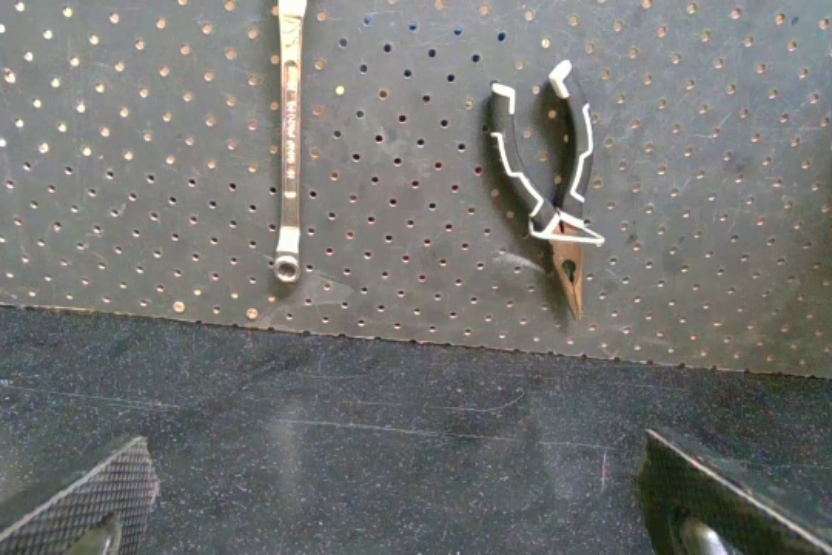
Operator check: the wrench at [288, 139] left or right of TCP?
Left.
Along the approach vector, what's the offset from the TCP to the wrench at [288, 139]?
About 22.8 cm.
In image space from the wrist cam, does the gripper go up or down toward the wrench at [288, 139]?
Up.
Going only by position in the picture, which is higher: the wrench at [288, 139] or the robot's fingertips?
The wrench at [288, 139].
